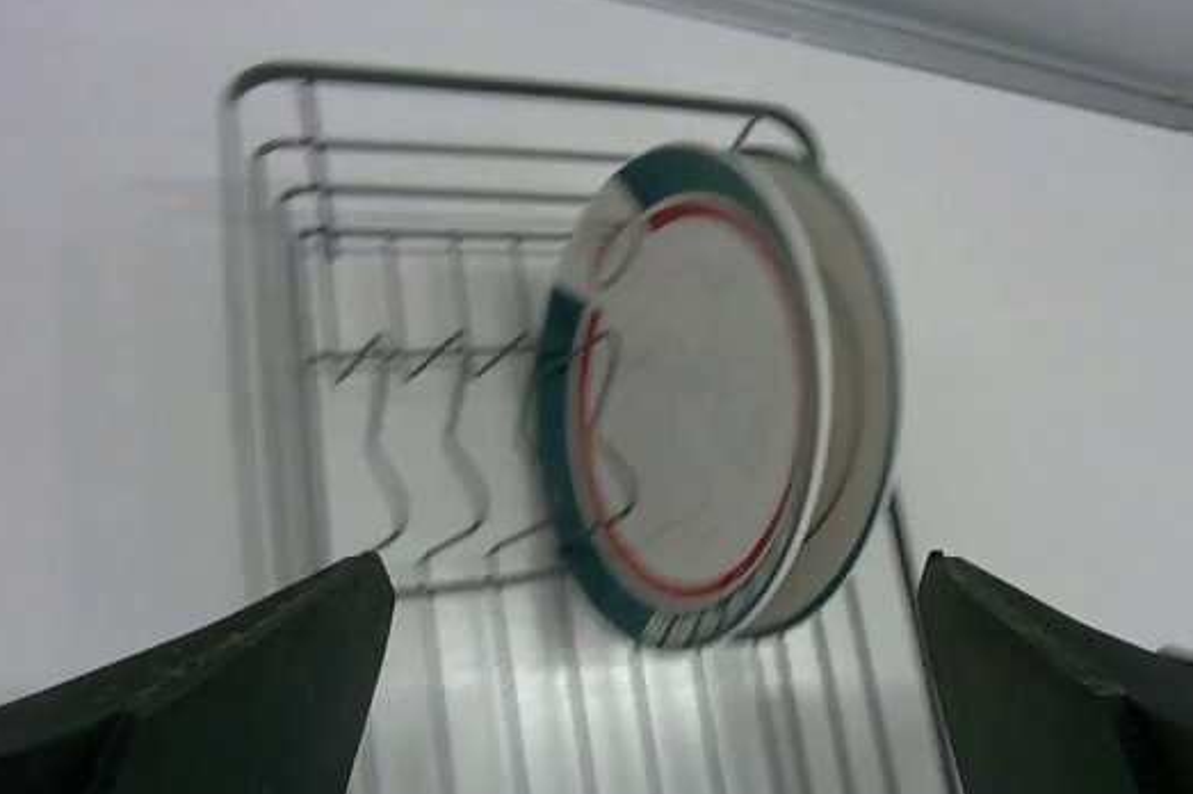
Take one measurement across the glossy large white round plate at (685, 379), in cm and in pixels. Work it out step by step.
Real span ≈ 19.6 cm
Edge pixels: (684, 144), (684, 646)
Span in the image = 646 - 144 = 502 px
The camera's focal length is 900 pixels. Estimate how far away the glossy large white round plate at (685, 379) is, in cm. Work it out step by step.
Depth = focal length · real span / span in the image = 900 · 19.6 / 502 = 35.1 cm
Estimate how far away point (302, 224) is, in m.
0.428
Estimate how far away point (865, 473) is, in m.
0.304
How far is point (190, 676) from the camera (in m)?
0.091
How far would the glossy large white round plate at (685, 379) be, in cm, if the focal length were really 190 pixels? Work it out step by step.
Depth = focal length · real span / span in the image = 190 · 19.6 / 502 = 7.4 cm
